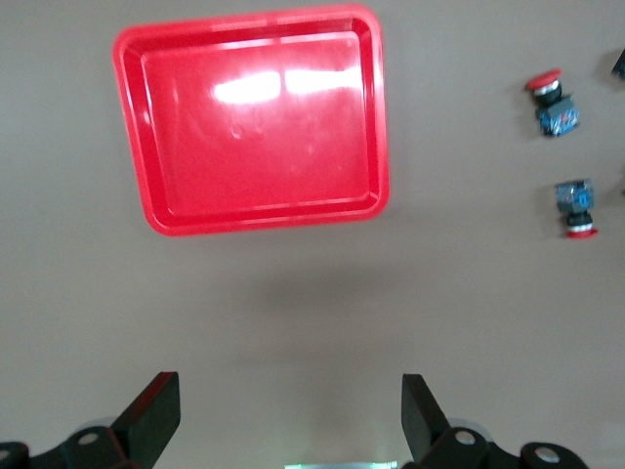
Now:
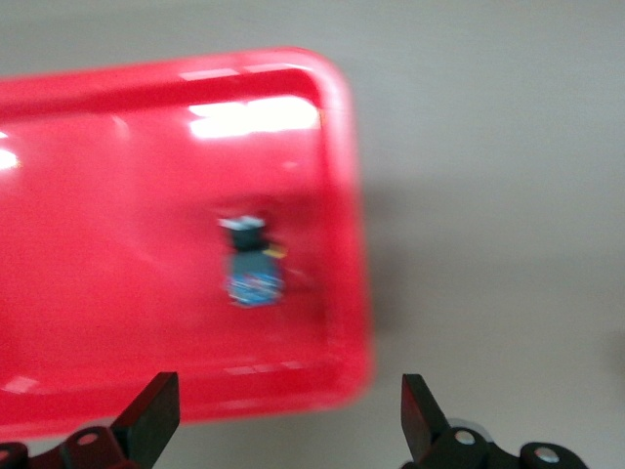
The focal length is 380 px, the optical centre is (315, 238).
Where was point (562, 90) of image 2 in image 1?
[510, 34]
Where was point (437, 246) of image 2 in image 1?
[435, 128]
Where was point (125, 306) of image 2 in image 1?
[251, 162]
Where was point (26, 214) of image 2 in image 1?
[199, 104]
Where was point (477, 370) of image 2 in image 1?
[458, 209]
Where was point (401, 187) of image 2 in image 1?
[415, 91]
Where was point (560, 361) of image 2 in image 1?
[509, 205]
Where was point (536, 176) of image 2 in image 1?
[494, 86]
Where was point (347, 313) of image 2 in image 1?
[382, 162]
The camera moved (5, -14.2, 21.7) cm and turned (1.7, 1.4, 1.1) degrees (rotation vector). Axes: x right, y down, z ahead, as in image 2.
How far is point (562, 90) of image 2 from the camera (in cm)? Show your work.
Same point in image 1: (510, 34)
Lens distortion: small
Without the rotation = (510, 34) rotated by (-1.7, -1.4, -1.1) degrees = (492, 47)
Parallax in x = 492 − 562 = -70 px
Pixels from centre = 492 − 315 = 177 px
Depth = (focal length × move right − pixels from centre × move ahead) / parallax = (380 × 5 − 177 × 21.7) / (-70) = (1900 − 3840.9) / (-70) = -1940.9 / (-70) = 27.7 cm
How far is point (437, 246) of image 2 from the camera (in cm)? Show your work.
Same point in image 1: (435, 128)
Lens distortion: small
Without the rotation = (435, 128) rotated by (-1.7, -1.4, -1.1) degrees = (422, 139)
Parallax in y = 139 − 246 = -107 px
Pixels from centre = 139 − 238 = -99 px
Depth = (focal length × move down − pixels from centre × move ahead) / parallax = (380 × (-14.2) − (-99) × 21.7) / (-107) = (-5396 − (-2148.3)) / (-107) = -3247.7 / (-107) = 30.4 cm
